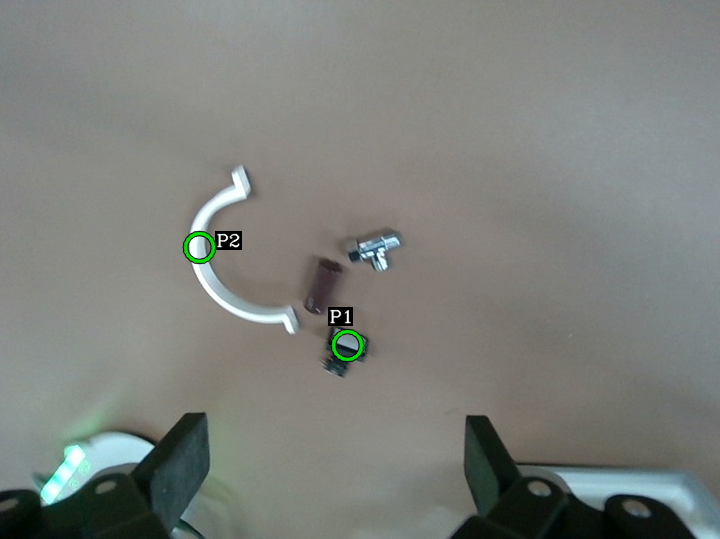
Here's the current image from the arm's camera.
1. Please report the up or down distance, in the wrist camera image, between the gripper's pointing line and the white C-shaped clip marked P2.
A correction of 63 millimeters up.
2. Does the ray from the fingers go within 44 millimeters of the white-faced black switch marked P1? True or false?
false
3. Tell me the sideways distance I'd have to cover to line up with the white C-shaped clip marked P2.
Probably 179 millimeters to the left.
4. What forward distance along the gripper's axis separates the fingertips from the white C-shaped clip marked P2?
340 millimeters from the fingertips.
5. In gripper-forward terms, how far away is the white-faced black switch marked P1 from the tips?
The white-faced black switch marked P1 is 359 millimeters ahead.
